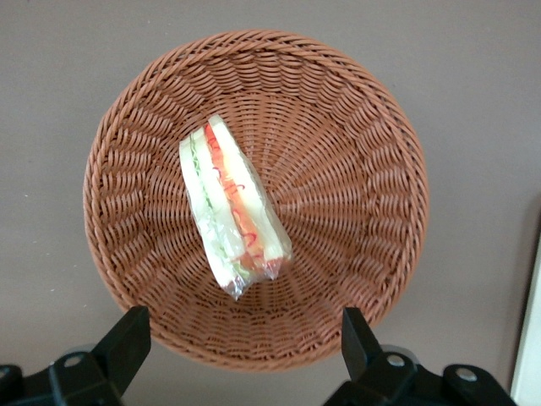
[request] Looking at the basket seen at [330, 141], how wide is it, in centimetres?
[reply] About 28.7 centimetres
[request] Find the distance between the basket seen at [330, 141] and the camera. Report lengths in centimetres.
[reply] About 31.0 centimetres
